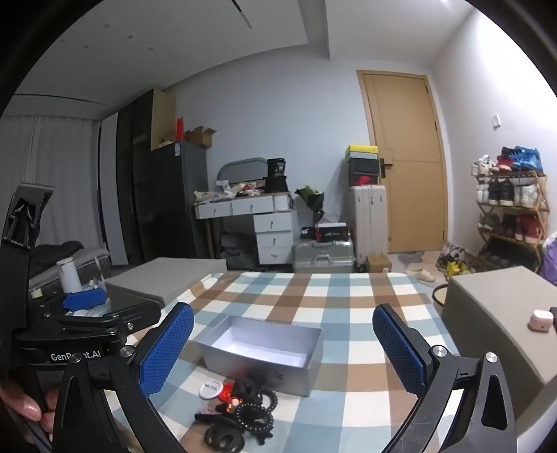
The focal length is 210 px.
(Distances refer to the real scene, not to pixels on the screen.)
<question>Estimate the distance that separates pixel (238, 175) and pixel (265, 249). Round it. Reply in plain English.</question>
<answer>I'd say 91 centimeters.</answer>
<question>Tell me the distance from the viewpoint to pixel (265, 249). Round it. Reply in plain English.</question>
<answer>Maybe 194 centimeters.</answer>
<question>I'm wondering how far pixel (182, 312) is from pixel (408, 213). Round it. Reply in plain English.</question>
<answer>Estimated: 241 centimeters.</answer>
